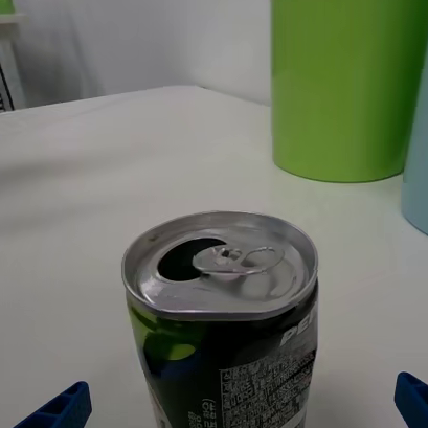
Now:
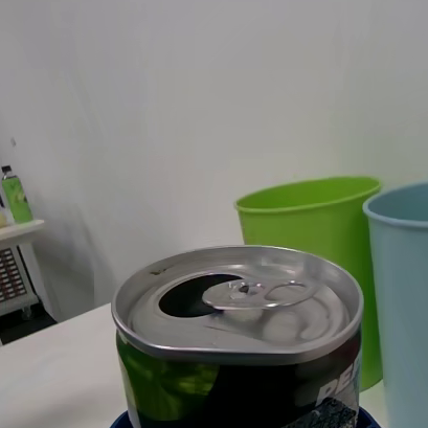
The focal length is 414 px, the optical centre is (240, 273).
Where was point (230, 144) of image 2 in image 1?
out of view
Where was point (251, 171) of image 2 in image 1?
out of view
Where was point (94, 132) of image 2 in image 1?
out of view
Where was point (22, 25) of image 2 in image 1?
out of view
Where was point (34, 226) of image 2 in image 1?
[14, 18]
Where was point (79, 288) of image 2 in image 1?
hidden
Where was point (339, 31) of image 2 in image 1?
out of view
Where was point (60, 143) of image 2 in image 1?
out of view
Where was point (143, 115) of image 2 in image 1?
out of view
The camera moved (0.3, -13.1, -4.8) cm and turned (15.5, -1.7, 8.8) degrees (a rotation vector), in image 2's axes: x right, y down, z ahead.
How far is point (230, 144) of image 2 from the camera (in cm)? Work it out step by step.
In image 1: out of view, so can't triangulate
Estimated depth ≈ 68.4 cm
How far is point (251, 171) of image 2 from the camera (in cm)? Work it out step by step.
In image 1: out of view, so can't triangulate
Estimated depth ≈ 66.3 cm
